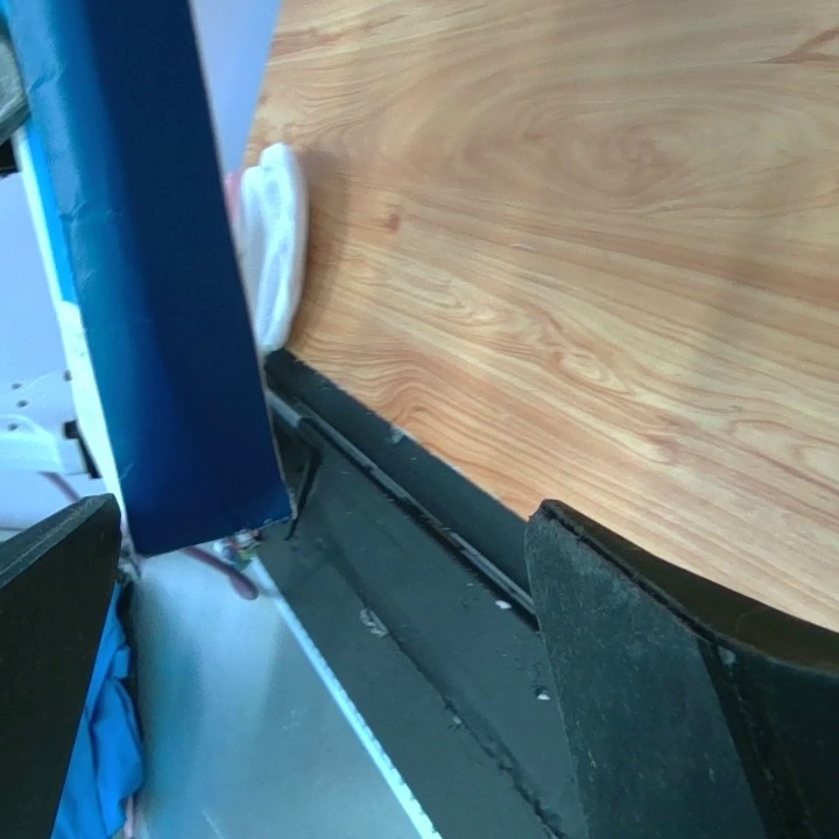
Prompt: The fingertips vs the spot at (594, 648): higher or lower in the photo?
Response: higher

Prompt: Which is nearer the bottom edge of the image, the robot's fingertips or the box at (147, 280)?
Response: the robot's fingertips

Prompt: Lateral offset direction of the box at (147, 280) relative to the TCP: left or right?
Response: left

